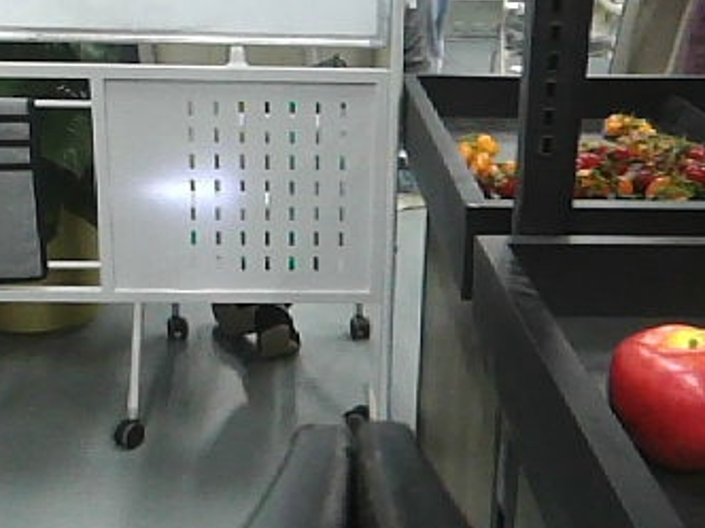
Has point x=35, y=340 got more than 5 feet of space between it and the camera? yep
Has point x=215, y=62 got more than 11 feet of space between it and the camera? nope
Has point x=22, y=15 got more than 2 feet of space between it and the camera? yep
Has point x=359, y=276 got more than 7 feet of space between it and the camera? nope
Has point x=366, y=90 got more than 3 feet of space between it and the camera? yep
